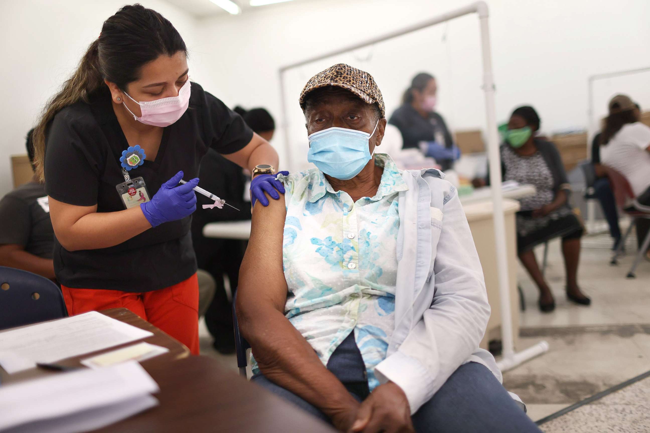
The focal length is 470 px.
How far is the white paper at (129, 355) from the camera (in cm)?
77.0
